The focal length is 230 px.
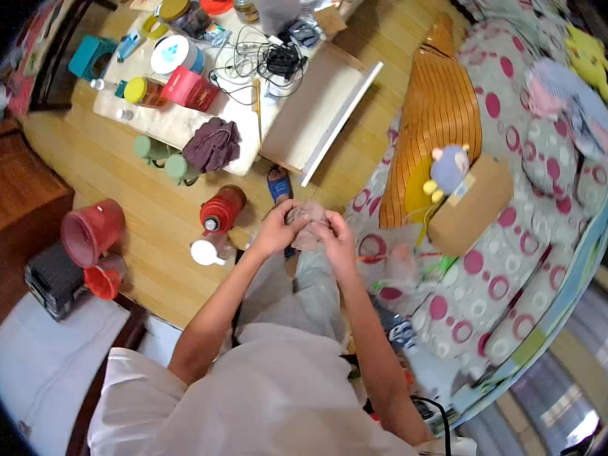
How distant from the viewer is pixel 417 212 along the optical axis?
80.4 cm

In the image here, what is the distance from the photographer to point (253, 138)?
621 mm

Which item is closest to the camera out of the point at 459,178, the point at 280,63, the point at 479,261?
the point at 280,63

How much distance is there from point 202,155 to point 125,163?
914 mm

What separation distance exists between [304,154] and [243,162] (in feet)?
1.225

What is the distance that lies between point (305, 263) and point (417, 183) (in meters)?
0.493

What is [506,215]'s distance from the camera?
28.46 inches

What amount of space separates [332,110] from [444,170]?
52.0 cm

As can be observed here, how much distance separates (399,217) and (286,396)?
0.745 meters

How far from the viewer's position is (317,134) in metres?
0.932

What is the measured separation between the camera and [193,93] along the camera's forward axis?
1.393 feet

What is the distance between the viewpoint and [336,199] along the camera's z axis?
47.37 inches

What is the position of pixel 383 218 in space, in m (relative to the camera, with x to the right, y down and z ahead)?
(0.300, -0.037, 0.848)

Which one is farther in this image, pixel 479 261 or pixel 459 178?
pixel 479 261

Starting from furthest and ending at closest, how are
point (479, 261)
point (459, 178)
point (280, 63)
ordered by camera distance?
point (479, 261) > point (459, 178) > point (280, 63)

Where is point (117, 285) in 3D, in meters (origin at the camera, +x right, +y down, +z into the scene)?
(-1.251, 0.376, 1.157)

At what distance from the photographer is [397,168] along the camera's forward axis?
0.833 meters

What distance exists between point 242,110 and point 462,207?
84.6 centimetres

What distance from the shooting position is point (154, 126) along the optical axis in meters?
0.576

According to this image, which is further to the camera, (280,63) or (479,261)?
(479,261)

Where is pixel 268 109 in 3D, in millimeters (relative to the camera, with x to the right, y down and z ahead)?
(-103, -333, 596)

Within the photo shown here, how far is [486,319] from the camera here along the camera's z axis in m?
0.740
